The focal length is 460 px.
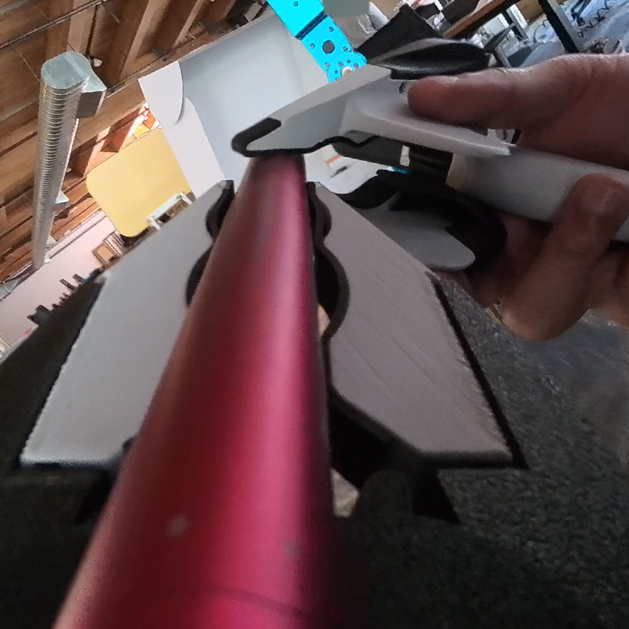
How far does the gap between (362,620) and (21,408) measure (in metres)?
0.05

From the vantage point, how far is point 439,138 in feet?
0.45

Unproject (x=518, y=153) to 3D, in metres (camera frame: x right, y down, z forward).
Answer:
(0.076, -0.062, 0.172)

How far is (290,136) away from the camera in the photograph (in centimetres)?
13.5

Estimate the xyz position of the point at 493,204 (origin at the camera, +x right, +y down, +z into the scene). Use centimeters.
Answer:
(6.8, -4.5, 18.1)

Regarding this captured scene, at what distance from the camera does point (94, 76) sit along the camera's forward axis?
4252mm

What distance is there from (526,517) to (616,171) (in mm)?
146

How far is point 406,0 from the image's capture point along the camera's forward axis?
430.5cm

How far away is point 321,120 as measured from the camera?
0.14 m

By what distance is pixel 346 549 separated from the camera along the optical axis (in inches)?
2.21

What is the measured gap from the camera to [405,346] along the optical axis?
0.08 metres

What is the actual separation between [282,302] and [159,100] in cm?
52.5

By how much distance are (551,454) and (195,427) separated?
0.05 m

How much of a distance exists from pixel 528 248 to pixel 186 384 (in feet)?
0.51

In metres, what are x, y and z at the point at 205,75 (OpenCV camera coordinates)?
(-0.150, -0.330, 0.575)

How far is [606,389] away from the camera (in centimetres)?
25.1

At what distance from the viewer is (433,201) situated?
18.1 cm
